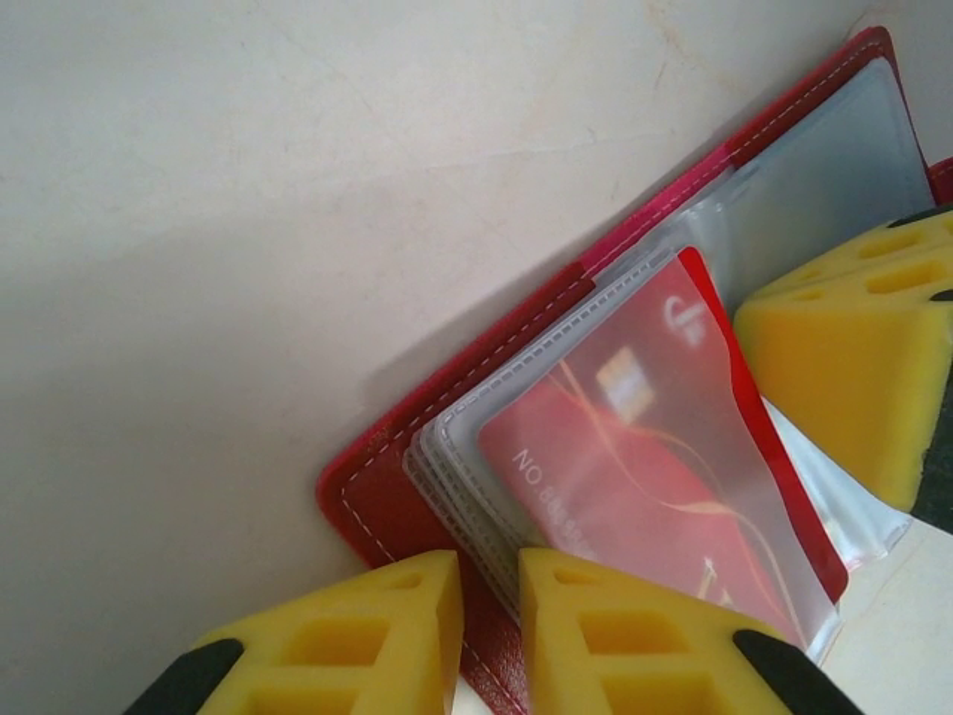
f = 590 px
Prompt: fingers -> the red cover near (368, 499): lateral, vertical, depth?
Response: The gripper-frame move from the fingertips to the red cover near (368, 499) is 1.8 cm to the left, 1.5 cm up and 0.0 cm back.

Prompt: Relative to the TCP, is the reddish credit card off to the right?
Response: Yes.

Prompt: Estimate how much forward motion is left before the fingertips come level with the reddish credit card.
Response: The forward offset of the reddish credit card from the gripper's fingertips along the gripper's axis is 1.0 cm.

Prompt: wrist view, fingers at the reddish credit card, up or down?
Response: In the camera picture, the vertical way to aim at the reddish credit card is up.

